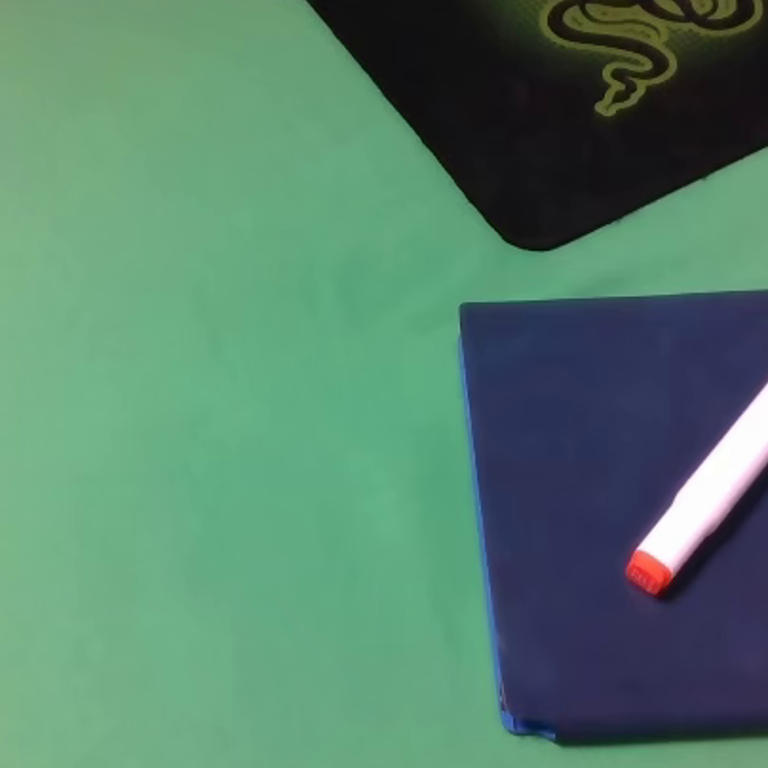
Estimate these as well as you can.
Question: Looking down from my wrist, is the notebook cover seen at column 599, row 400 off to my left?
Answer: No.

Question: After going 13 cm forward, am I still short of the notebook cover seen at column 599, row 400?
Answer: Yes.

